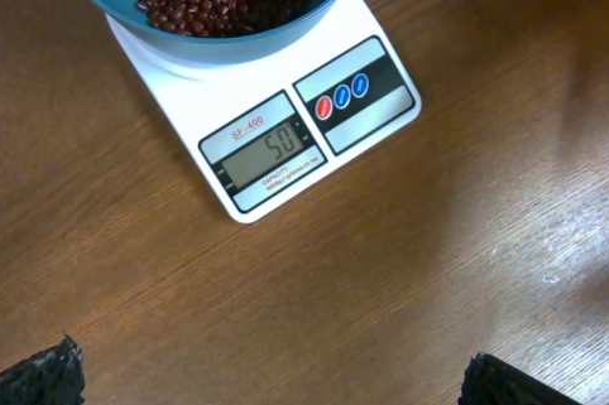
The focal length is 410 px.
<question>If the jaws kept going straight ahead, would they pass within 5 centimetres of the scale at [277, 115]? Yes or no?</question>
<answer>yes</answer>
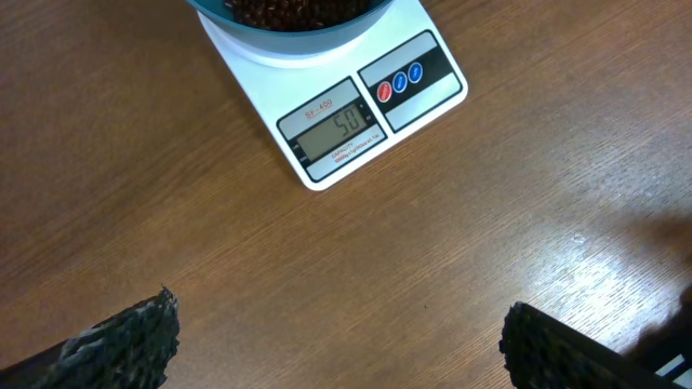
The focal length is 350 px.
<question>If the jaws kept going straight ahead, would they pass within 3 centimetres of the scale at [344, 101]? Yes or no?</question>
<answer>yes</answer>
